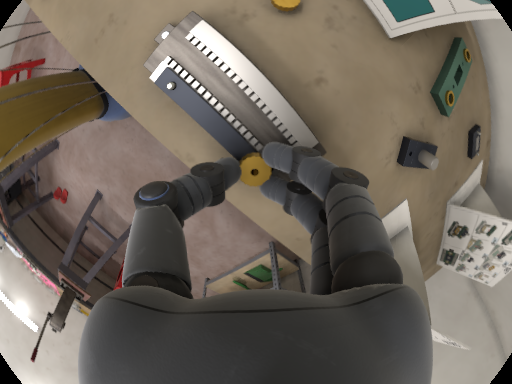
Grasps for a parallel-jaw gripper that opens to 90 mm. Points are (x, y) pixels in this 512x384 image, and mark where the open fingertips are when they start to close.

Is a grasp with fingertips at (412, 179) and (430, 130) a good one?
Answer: Yes

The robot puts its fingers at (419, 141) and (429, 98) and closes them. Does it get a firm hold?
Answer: No

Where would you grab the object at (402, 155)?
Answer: [[414, 174], [426, 135]]

